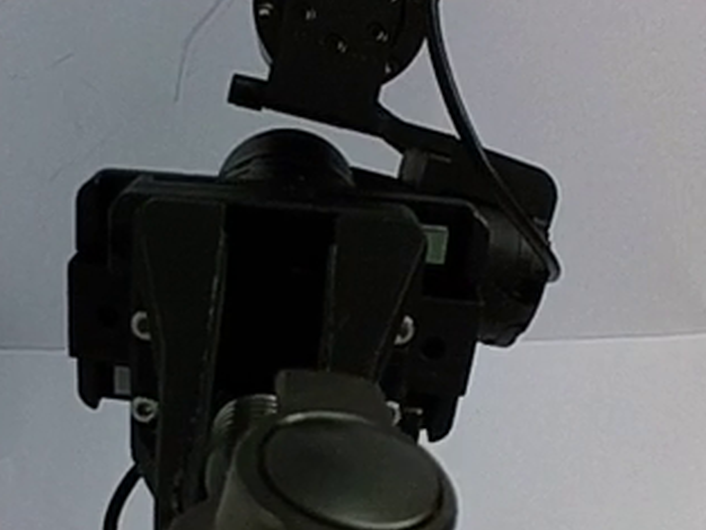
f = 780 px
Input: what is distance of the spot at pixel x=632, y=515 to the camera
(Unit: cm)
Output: 73.8 cm
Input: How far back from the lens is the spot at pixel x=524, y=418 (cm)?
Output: 83.0 cm
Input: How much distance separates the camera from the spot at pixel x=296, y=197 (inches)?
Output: 6.9 in
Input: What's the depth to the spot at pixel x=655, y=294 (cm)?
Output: 88.2 cm
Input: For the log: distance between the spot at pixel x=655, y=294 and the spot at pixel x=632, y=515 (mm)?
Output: 270 mm
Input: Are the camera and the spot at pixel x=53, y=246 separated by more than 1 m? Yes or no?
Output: no
